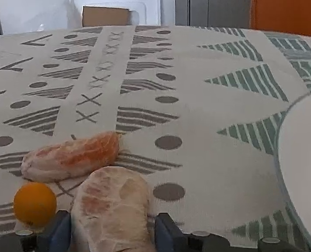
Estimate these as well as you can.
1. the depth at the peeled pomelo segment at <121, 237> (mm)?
approx. 125 millimetres
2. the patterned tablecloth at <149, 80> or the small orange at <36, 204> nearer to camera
the small orange
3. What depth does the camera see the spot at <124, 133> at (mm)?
approx. 238 millimetres
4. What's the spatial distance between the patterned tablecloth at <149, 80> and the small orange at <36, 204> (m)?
approx. 0.169 metres
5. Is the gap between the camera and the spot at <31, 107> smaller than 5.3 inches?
no
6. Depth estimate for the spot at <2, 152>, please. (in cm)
approx. 21.7 centimetres
